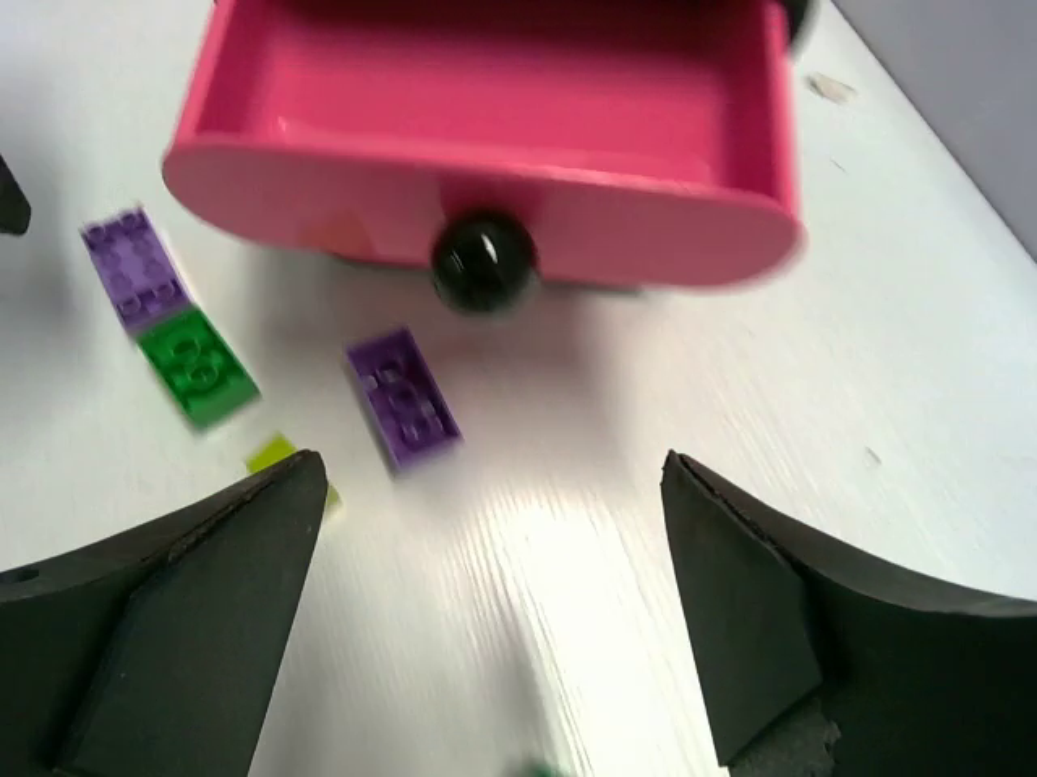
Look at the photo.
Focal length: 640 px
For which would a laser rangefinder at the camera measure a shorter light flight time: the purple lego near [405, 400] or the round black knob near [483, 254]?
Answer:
the round black knob
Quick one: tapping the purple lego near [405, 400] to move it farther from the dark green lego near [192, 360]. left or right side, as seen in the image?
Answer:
left
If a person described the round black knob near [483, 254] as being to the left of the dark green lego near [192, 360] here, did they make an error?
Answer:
yes
